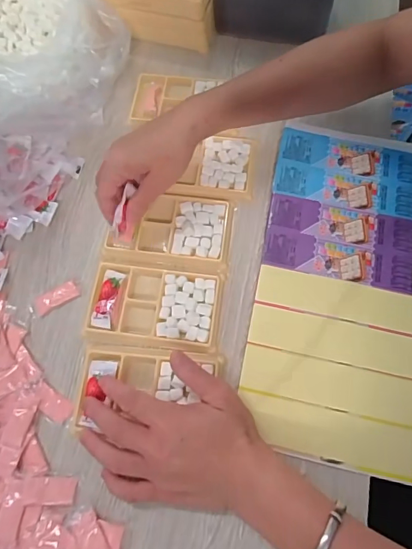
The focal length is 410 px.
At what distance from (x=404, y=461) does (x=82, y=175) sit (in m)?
0.43

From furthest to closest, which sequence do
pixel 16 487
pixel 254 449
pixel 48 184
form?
pixel 48 184, pixel 16 487, pixel 254 449

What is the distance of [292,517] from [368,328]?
0.17 m

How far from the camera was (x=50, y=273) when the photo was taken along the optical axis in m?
0.45

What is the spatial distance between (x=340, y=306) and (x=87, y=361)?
253 millimetres

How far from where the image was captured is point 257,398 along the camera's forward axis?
16.01 inches

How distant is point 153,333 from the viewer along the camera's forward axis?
1.387 feet

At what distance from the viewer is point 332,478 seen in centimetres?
39.1

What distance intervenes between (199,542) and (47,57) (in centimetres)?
50.3

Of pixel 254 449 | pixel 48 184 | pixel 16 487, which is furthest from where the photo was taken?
pixel 48 184

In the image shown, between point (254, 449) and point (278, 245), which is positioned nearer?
point (254, 449)

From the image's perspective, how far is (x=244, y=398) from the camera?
1.335ft

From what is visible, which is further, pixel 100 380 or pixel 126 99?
pixel 126 99

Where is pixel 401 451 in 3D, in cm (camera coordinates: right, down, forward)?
(17.5, 15.0, 39.1)

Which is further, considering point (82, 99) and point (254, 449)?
point (82, 99)

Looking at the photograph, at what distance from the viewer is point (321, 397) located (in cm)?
40.3

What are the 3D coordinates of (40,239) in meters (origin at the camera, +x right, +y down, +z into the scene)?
(-0.181, -0.044, 0.461)

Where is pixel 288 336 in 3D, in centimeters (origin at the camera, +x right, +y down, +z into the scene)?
(8.2, 5.5, 41.5)

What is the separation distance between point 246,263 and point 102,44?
1.019ft

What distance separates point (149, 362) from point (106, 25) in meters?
0.38

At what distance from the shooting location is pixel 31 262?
1.499ft

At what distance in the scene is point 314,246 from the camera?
427 millimetres

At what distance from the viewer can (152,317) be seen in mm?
432
